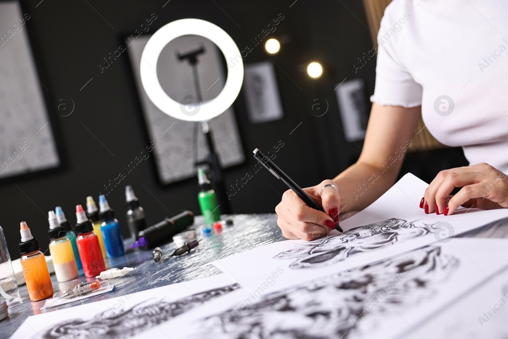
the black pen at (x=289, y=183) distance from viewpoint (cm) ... 71.8
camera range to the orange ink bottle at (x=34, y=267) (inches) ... 29.5
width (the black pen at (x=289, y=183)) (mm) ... 8
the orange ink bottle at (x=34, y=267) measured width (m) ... 0.030
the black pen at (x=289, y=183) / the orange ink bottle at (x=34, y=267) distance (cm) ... 35.1
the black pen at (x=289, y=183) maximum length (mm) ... 151
